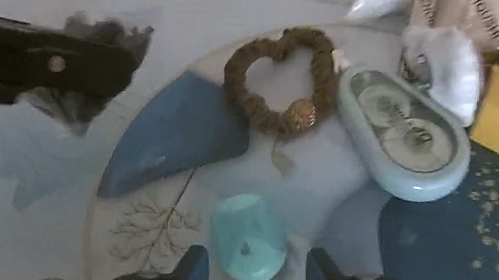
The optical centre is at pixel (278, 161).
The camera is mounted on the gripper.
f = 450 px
Could you estimate the x, y, z coordinates of the brown scrunchie relative to the camera? I'd like them in centimeters, and the axes are x forward, y right, z down. (22.3, 1.4, -1.6)
